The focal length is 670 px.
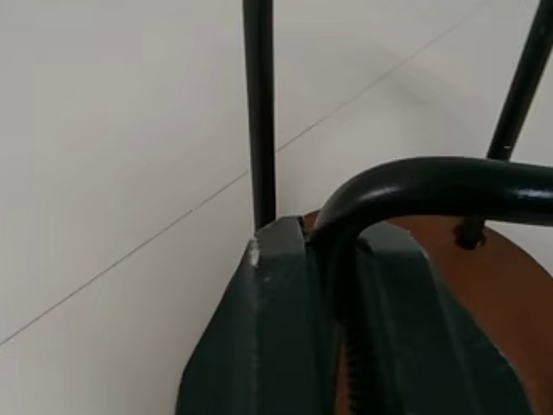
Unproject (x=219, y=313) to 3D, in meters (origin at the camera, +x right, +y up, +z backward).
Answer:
(-0.006, -0.012, -0.073)

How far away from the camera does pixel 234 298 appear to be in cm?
7.4

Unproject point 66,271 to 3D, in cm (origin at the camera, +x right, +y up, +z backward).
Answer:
(-7.0, -2.1, -22.0)

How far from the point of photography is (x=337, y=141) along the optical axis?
10.00 inches

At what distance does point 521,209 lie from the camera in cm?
6.8

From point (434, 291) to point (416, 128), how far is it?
19.2 cm

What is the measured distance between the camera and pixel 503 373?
0.216ft

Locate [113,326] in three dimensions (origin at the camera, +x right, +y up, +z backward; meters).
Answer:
(-0.051, -0.037, -0.206)

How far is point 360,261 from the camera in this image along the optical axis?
7.9 centimetres

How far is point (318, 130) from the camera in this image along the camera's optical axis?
25.8 centimetres

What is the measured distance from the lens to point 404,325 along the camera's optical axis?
0.069 meters

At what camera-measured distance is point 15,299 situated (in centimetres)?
21.3

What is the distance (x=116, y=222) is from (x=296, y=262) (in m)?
0.166

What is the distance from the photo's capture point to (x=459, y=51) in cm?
28.8

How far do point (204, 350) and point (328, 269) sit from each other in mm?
19

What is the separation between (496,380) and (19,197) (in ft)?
0.690

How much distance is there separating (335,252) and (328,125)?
185 mm
